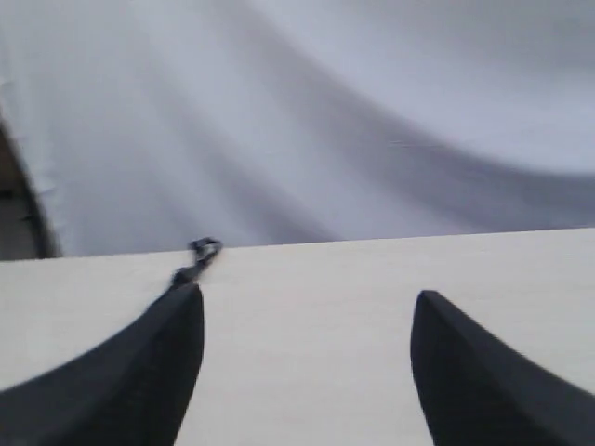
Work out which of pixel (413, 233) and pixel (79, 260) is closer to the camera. pixel (79, 260)
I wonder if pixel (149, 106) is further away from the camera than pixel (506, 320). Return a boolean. True
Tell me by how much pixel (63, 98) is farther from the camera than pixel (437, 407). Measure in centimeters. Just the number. 89
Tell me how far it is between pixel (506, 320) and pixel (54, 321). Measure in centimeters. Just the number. 57
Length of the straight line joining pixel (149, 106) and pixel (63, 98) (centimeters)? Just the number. 19
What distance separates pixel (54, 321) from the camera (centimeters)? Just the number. 63
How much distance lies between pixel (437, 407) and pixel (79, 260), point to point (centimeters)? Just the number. 85
